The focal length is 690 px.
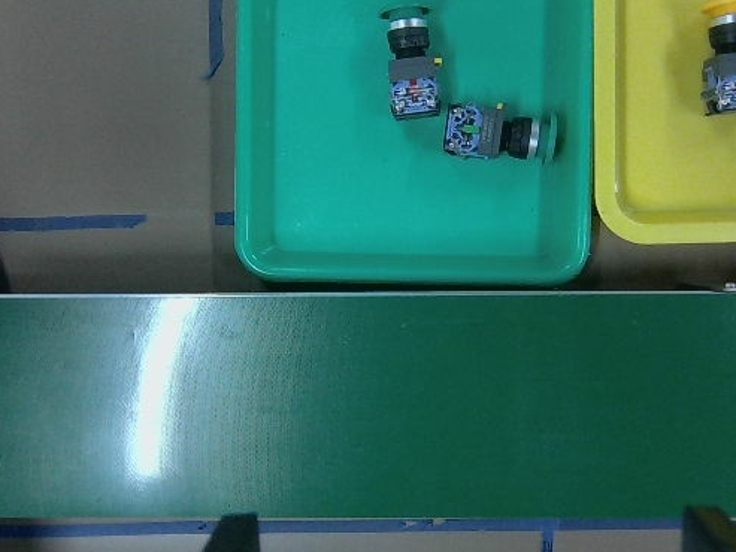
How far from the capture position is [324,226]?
523 millimetres

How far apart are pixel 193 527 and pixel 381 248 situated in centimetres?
26.3

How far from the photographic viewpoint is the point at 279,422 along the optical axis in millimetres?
467

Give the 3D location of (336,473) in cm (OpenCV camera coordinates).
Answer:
(-2.1, 13.2, 46.6)

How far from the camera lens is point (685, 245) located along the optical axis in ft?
1.653

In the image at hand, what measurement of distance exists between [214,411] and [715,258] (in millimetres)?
377

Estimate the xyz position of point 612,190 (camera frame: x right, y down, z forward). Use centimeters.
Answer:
(17.1, -6.0, 47.6)

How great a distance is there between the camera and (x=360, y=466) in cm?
46.4

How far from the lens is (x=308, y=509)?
0.469 meters

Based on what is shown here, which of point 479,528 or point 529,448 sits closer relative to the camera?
point 529,448

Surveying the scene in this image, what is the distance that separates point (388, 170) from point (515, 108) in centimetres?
10.4

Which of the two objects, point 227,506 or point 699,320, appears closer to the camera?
point 699,320

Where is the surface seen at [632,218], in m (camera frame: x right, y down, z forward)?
(0.186, -0.041, 0.479)

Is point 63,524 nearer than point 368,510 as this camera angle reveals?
No

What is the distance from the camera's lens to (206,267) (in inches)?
21.07

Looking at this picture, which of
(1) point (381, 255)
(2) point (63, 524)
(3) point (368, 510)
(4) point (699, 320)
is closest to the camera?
(4) point (699, 320)

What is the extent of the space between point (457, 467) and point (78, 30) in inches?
16.53

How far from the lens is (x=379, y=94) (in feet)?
1.685

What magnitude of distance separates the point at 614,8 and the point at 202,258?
34.8 cm

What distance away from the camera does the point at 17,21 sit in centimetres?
53.4

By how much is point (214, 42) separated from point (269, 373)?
249mm

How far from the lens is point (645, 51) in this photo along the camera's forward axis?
49.5 cm

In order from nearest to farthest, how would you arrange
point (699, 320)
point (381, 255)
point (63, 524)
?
point (699, 320)
point (381, 255)
point (63, 524)
